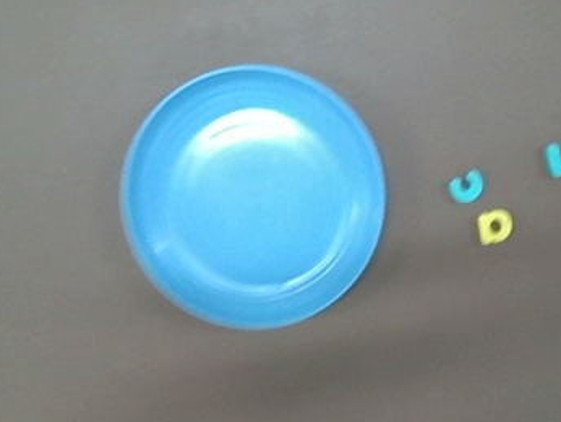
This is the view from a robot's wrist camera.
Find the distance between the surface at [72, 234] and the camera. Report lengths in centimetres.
50.8 centimetres
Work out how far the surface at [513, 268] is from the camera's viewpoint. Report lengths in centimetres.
50.7 centimetres
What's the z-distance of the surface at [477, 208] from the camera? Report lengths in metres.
0.503 metres
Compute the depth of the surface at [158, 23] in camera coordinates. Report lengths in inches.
19.4 inches
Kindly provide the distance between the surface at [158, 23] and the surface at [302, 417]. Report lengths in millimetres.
334 millimetres
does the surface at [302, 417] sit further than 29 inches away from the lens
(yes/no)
No
